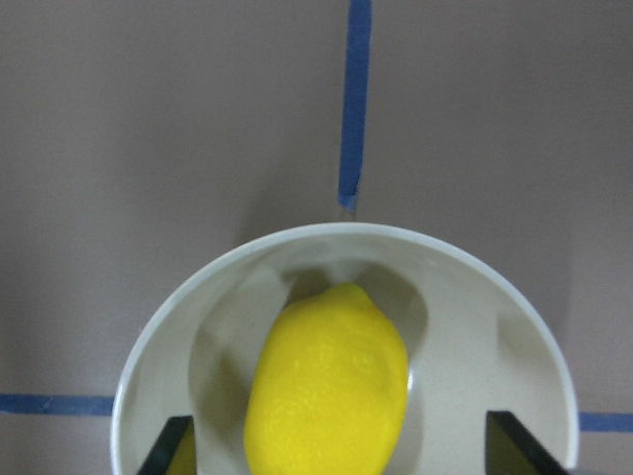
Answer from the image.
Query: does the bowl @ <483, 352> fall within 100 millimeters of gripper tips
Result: yes
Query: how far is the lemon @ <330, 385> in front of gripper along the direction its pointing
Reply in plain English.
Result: In the gripper's forward direction, the gap from the tips to the lemon @ <330, 385> measures 0.3 inches.
